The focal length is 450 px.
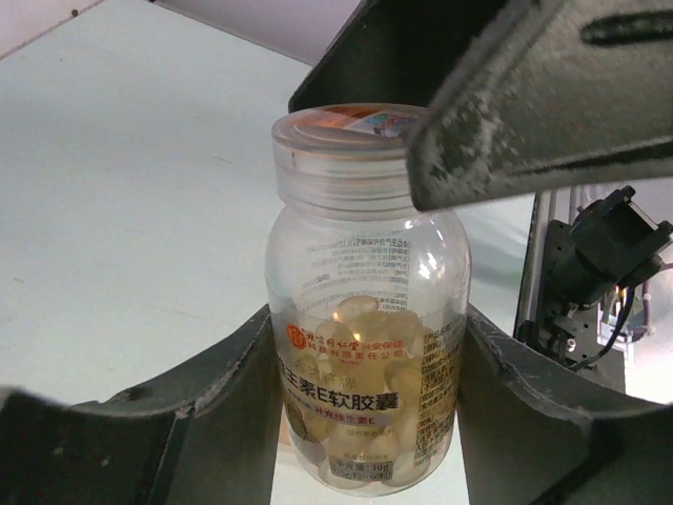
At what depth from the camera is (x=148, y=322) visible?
434 mm

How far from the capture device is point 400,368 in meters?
0.10

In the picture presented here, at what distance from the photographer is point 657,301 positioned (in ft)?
1.75

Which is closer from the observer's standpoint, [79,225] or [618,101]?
[618,101]

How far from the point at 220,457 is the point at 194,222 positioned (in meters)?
0.46

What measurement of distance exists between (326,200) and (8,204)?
1.708ft

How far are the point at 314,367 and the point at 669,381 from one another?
54.0 centimetres

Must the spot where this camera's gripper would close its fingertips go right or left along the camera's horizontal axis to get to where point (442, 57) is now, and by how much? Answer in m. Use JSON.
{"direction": "right", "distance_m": 0.022}

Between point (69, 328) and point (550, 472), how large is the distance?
1.473 ft

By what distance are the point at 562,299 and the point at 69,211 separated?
54.2 centimetres

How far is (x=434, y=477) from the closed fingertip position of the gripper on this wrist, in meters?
0.30

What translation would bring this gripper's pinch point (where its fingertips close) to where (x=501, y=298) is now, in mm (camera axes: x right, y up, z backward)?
(178, -34, -359)

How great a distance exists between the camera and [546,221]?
1.913 ft

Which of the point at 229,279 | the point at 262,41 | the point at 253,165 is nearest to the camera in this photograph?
the point at 229,279

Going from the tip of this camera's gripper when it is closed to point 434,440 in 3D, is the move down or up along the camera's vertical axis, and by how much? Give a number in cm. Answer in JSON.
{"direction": "down", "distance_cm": 2.8}

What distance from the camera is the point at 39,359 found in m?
0.40

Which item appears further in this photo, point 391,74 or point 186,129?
point 186,129

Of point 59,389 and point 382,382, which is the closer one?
point 382,382

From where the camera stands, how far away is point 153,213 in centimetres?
50.6

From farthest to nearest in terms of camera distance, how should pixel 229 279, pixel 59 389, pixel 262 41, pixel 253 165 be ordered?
1. pixel 262 41
2. pixel 253 165
3. pixel 229 279
4. pixel 59 389

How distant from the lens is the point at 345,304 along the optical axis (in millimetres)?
95

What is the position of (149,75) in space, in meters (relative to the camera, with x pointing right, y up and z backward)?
(-0.252, 0.242, -0.640)

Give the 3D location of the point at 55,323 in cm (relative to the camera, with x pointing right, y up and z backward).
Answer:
(-24.7, -6.3, -42.2)

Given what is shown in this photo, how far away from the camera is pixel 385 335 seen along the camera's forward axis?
9.5 centimetres

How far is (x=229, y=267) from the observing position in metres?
0.48

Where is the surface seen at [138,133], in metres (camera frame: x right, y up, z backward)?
(-0.239, 0.145, -0.573)
